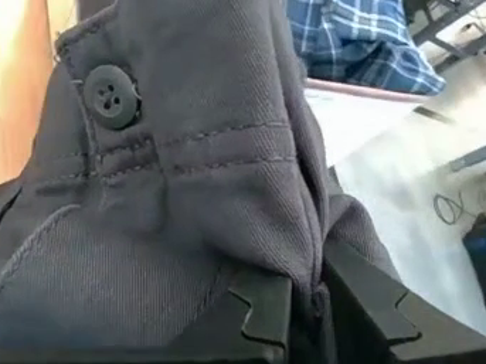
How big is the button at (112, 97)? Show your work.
True span ≈ 1.6 cm
Edges: (96, 68), (128, 124)
Span in pixels = sqrt((128 - 96)^2 + (124 - 68)^2) = 64 px
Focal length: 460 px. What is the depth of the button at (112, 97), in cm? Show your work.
Distance = focal length * true span / span in pixels = 460 * 1.6 / 64 = 11.5 cm
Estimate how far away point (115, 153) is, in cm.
10.9
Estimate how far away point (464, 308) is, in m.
2.624
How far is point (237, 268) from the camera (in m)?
0.086
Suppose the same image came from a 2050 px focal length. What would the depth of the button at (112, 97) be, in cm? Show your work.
Distance = focal length * true span / span in pixels = 2050 * 1.6 / 64 = 51.2 cm
